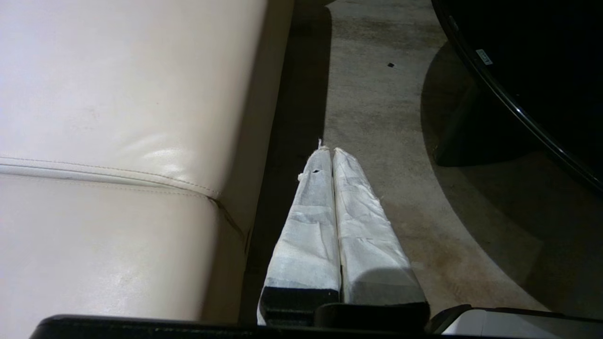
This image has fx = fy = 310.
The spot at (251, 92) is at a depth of sixteen inches.
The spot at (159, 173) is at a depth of twelve inches.
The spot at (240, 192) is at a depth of sixteen inches.
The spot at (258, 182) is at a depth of twenty-one inches.
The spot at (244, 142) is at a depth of fifteen inches.
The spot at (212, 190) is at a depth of twelve inches.
